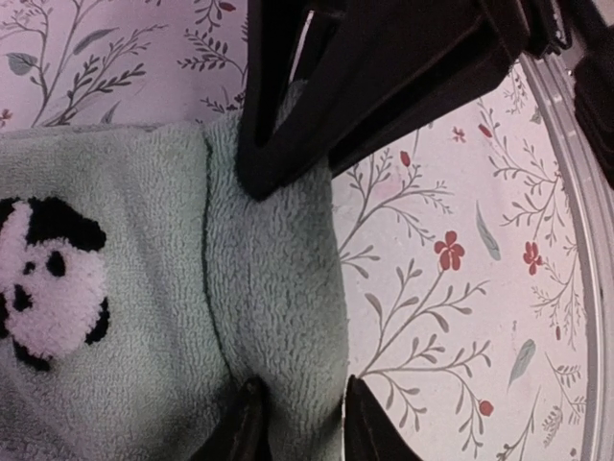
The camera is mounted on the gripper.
To tow the black-and-white panda motif farther from the thick lip, which way should the robot drag it, left or right? left
Scanning the image left to right, which of the black-and-white panda motif or the thick lip would the arm reach last? the thick lip
Starting at the camera, which would the arm touch after the shorter straight move, the thick lip or the black-and-white panda motif? the black-and-white panda motif
Turn the image a quarter turn anticlockwise: which of the black-and-white panda motif or the thick lip is then nearer the right-hand edge? the black-and-white panda motif
If the camera may only move in a straight line, which of the black-and-white panda motif or the thick lip is the shorter trip to bump? the black-and-white panda motif
